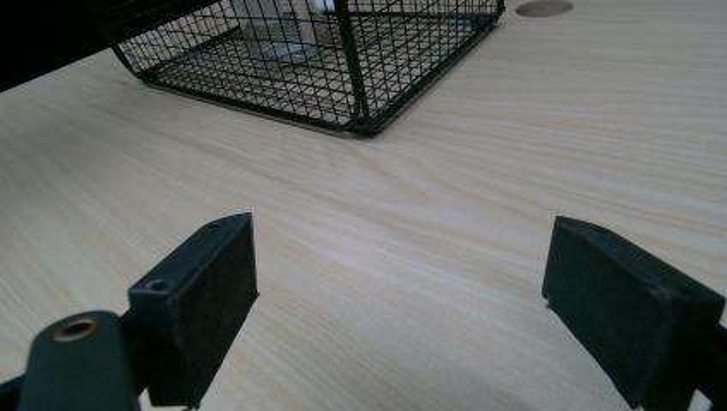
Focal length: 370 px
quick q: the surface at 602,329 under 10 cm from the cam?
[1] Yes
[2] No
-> 1
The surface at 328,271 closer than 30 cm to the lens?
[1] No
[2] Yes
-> 2
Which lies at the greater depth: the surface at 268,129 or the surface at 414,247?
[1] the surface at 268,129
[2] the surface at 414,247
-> 1
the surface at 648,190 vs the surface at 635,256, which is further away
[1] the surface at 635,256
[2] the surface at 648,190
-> 2
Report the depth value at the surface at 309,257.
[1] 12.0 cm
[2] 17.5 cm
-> 2
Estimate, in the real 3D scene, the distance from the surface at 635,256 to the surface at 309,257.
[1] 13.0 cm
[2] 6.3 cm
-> 1
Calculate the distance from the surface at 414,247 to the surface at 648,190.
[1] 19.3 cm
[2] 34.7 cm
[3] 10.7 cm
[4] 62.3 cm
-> 3
